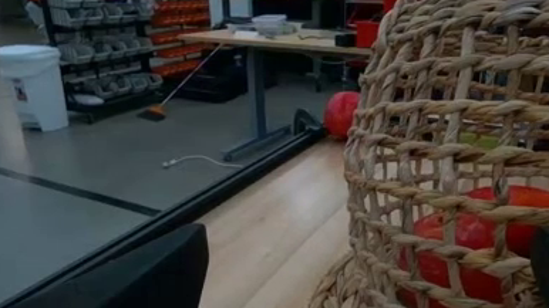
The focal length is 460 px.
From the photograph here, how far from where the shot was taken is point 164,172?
8.731ft

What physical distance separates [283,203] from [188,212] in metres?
0.101

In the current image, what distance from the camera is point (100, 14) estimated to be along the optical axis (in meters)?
3.524

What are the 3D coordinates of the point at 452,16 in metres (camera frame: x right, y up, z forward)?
(0.069, 0.054, 0.172)

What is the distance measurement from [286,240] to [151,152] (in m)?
2.629

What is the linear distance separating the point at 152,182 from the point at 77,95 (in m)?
1.350

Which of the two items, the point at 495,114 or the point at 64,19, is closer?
the point at 495,114

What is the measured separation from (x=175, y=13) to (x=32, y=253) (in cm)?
258.4

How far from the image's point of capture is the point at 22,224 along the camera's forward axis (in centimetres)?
217.2

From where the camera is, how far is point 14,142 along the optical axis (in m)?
3.116

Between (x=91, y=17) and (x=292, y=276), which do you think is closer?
(x=292, y=276)

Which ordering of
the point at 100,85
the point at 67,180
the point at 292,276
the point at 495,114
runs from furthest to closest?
the point at 100,85 → the point at 67,180 → the point at 292,276 → the point at 495,114

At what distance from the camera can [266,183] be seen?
22.09 inches

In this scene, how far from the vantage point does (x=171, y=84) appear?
13.265 feet

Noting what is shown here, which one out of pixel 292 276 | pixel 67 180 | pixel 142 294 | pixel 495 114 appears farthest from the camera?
pixel 67 180

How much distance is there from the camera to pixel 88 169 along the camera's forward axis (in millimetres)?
2700

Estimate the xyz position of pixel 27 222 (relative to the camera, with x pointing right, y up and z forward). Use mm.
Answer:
(-1079, -305, 2184)

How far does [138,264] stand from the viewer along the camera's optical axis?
8.4cm

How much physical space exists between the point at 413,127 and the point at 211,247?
314 mm

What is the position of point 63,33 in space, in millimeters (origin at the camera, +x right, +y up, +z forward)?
(-1442, 834, 3430)

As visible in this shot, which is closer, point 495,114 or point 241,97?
point 495,114

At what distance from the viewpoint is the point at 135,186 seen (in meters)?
2.489

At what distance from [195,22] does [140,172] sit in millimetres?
1950
